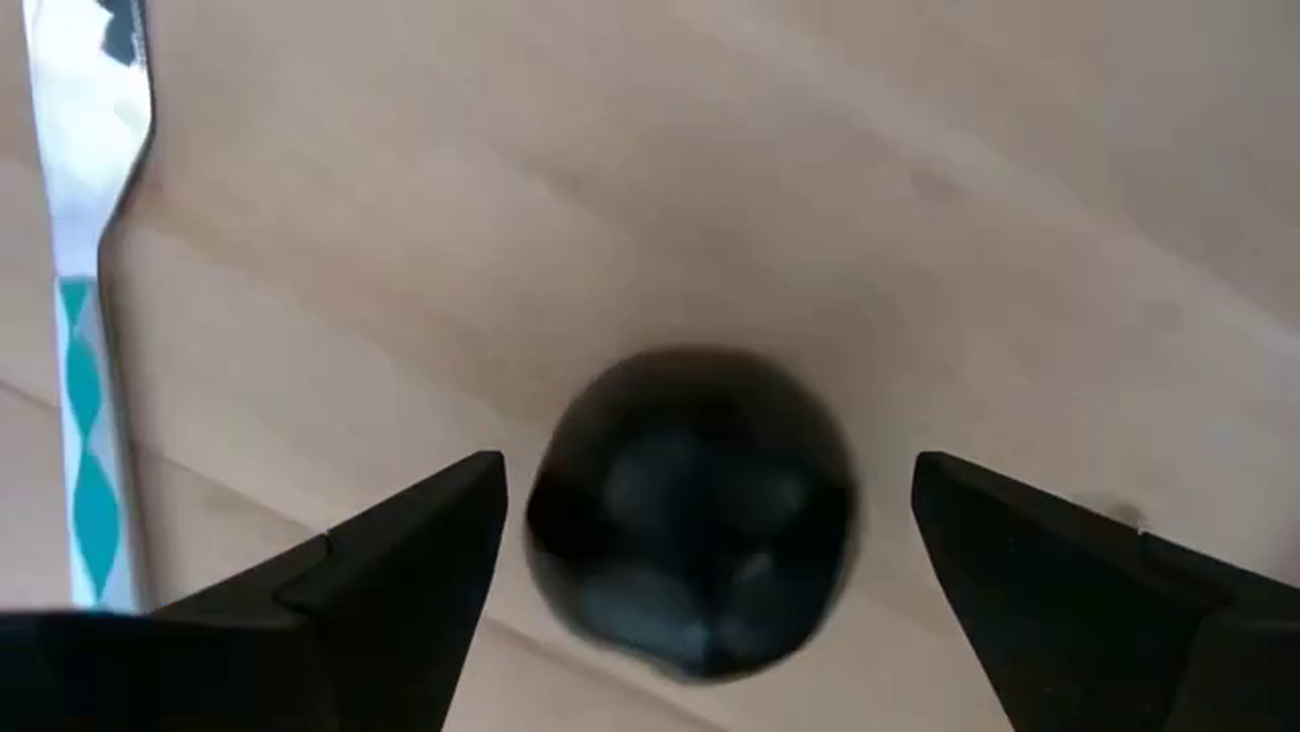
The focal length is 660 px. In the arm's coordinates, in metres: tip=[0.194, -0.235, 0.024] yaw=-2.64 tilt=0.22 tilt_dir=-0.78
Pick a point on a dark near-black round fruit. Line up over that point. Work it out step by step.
Dark near-black round fruit: pixel (693, 505)
Going straight down, the gripper lands at: (716, 486)
Error right in the image ≈ -0.004 m
Error up in the image ≈ 0.002 m
Image right, in the arm's axes = (cos(yaw), sin(yaw)) = (cos(-2.64), sin(-2.64)) = (-0.877, -0.481)
Image up, in the arm's axes = (-sin(yaw), cos(yaw)) = (0.481, -0.877)
Move = error right * image right + error up * image up = -0.004 * (-0.877, -0.481) + 0.002 * (0.481, -0.877) = (0.004, 0.000) m
Target = tip + move = (0.194, -0.235) + (0.004, 0.000) = (0.198, -0.235) m
Distance to move = sqrt(0.004^2 + 0.000^2) = 0.004 m
Lined up before moving (within 0.02 m)? 0.004 < 0.02, so yes
